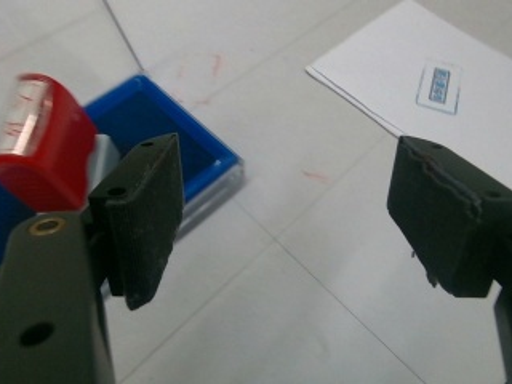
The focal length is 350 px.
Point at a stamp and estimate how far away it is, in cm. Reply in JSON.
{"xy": [36, 144], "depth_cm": 12.3}
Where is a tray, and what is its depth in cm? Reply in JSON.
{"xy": [221, 160], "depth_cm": 17.1}
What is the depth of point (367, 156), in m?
0.19
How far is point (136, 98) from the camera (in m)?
0.19
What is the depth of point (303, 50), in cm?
23.2
